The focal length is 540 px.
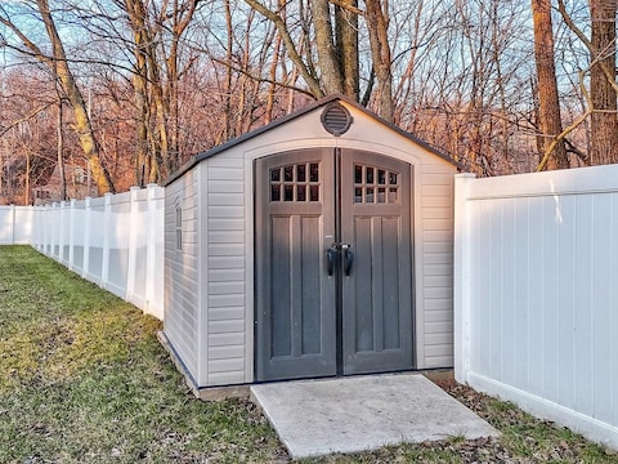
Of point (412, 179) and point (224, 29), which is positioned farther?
point (224, 29)

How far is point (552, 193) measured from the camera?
3205 mm

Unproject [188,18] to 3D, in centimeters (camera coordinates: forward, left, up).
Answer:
(1000, 222, 393)

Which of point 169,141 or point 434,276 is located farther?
point 169,141

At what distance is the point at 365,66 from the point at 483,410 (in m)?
7.79

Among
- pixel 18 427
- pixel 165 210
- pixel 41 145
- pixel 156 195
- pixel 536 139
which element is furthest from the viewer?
pixel 41 145

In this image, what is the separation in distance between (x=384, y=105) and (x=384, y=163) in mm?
2601

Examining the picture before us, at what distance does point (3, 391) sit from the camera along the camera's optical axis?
3888 mm

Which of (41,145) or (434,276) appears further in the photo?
(41,145)

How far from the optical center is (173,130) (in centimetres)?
1092

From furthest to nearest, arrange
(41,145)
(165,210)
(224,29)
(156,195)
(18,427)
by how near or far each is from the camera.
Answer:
(41,145) > (224,29) > (156,195) > (165,210) > (18,427)

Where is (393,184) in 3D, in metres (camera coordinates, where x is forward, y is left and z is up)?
(4.13, -0.65, 0.36)

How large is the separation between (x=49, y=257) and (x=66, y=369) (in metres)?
12.7

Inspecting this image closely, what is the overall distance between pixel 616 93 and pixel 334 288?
14.6 ft

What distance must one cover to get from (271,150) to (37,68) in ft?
39.6

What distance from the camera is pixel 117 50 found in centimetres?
1068

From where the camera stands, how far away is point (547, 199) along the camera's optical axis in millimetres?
3254

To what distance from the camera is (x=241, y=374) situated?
12.6ft

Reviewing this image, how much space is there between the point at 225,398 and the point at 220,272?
34.6 inches

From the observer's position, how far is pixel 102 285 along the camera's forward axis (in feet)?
30.7

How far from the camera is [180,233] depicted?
15.0 feet

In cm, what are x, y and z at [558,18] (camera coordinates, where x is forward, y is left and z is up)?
(726, -337, 288)

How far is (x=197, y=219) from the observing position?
149 inches
